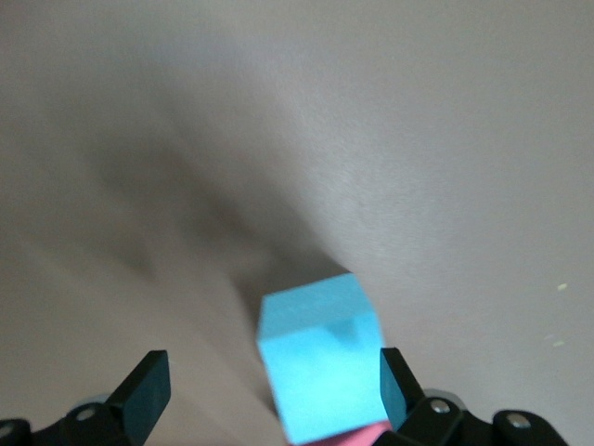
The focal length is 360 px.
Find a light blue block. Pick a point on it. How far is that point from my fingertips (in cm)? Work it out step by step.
Where the fingertips would meet: at (275, 355), depth: about 16.4 cm
Light blue block: at (320, 341), depth: about 17.4 cm
Ahead = object depth - fingertip depth = 17.4 - 16.4 = 1.0 cm
Right of the fingertips: about 2.1 cm
Down from the fingertips: about -0.3 cm
Total distance = sqrt(ahead^2 + right^2 + down^2) = sqrt(1.0^2 + 2.1^2 + (-0.3)^2) = 2.3 cm
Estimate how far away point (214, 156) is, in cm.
20.9
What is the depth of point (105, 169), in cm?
20.7
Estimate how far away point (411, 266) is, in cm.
22.6
